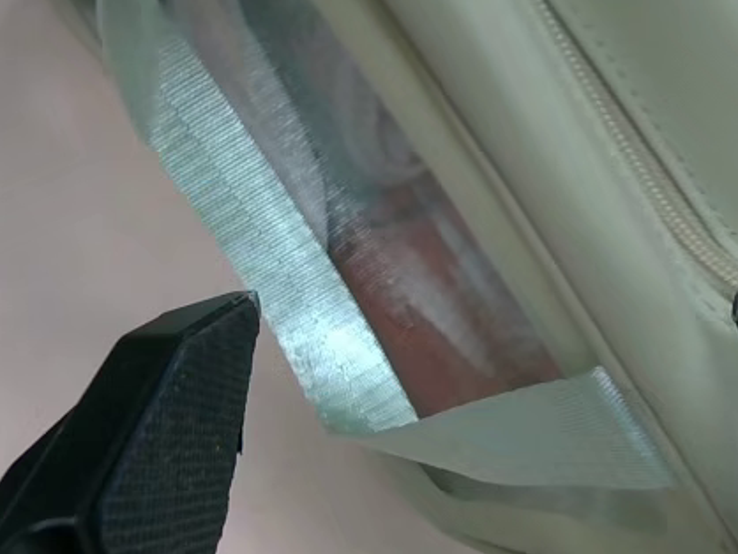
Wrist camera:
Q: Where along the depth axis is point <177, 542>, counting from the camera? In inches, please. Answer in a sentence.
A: Point <177, 542> is at a depth of 2.9 in.
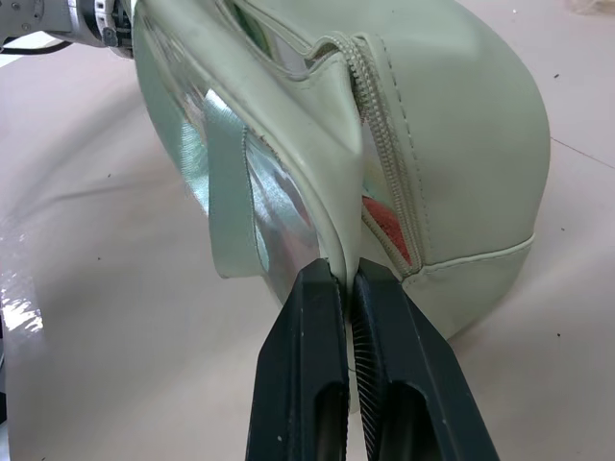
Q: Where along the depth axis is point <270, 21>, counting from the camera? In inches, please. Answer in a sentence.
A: Point <270, 21> is at a depth of 5.0 in.
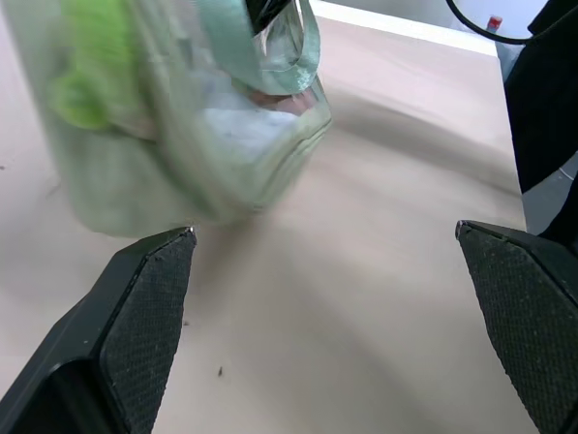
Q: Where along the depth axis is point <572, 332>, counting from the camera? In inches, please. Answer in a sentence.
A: Point <572, 332> is at a depth of 2.4 in.
